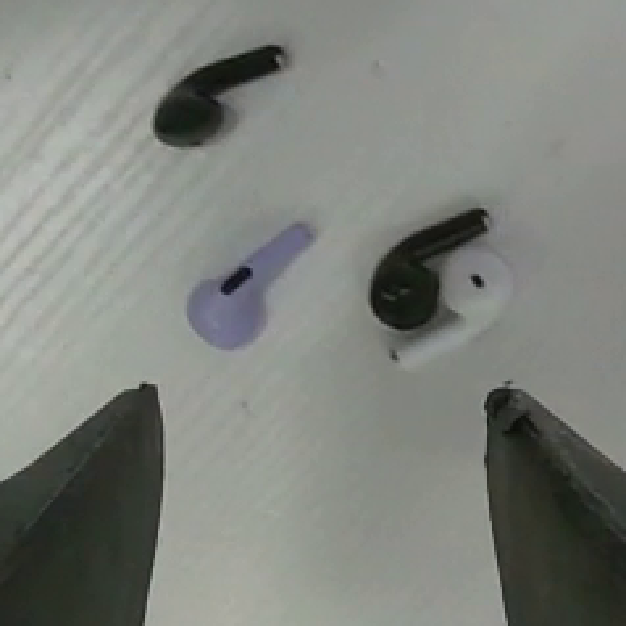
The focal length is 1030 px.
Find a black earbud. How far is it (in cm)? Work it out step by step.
Position in the image: (188, 117)
Edge pixels: (164, 143), (259, 48)
Size in the image = √((259 - 164)² + (143 - 48)²) = 134 px
Actual size ≈ 2.9 cm
Distance = focal length · actual size / size in the image = 1030 · 2.9 / 134 = 22.3 cm
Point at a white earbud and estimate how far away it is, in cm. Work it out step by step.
Position in the image: (474, 274)
Edge pixels: (427, 364), (493, 253)
Size in the image = √((493 - 427)² + (364 - 253)²) = 129 px
Actual size ≈ 2.9 cm
Distance = focal length · actual size / size in the image = 1030 · 2.9 / 129 = 23.2 cm
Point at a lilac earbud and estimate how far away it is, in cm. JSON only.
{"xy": [227, 309], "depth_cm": 22.5}
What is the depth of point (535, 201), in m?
0.23
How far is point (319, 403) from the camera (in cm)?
23.3
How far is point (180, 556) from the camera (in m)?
0.24
